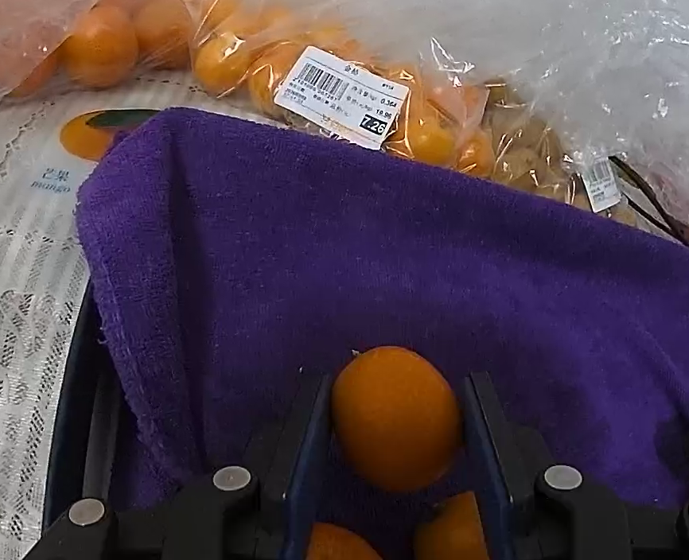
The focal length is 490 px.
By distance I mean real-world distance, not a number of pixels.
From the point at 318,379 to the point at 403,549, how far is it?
2.18 inches

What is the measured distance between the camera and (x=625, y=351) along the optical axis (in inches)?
8.00

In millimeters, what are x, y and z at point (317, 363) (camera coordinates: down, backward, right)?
(26, -151, -8)

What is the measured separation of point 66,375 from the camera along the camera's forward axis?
0.300ft

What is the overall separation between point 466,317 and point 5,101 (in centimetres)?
22.7

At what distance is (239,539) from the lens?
7.0 cm

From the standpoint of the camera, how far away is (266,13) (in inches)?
8.91

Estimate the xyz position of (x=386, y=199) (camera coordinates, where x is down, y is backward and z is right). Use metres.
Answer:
(-0.030, -0.181, 0.016)

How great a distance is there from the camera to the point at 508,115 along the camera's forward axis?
0.26 m

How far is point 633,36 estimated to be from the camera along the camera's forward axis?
0.27m

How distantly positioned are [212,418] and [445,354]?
8.4 centimetres

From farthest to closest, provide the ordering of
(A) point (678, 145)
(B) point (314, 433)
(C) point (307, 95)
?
(A) point (678, 145) → (C) point (307, 95) → (B) point (314, 433)

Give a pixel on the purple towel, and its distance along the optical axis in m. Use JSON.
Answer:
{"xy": [404, 266], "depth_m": 0.187}

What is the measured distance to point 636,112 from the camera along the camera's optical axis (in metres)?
0.29

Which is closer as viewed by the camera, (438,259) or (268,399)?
(268,399)

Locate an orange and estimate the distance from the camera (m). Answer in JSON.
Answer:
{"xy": [396, 418], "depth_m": 0.102}

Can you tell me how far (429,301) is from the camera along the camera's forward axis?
0.18 metres

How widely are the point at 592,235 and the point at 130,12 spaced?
10.08 inches

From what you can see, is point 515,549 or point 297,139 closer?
point 515,549
